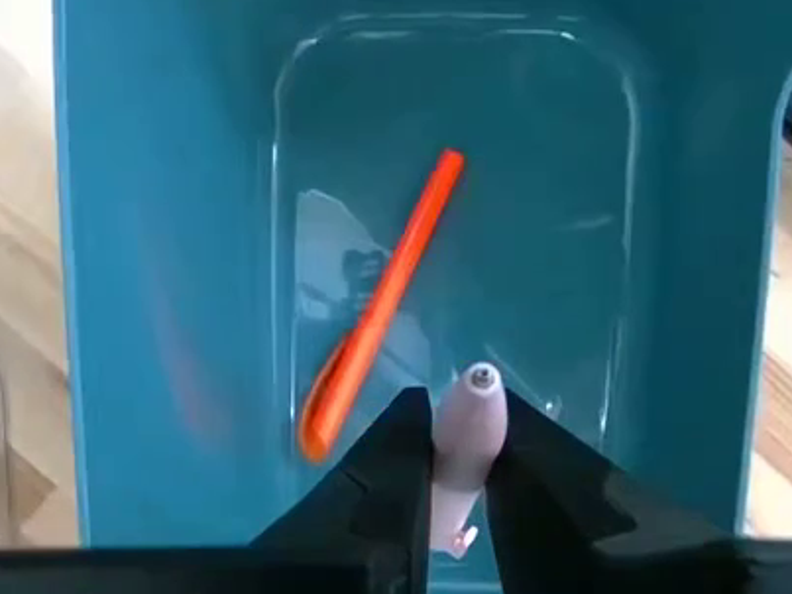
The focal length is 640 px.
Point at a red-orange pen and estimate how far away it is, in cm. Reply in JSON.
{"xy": [388, 303], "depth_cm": 26.6}
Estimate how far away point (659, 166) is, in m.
0.252
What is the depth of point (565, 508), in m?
0.066
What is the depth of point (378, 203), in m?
0.266
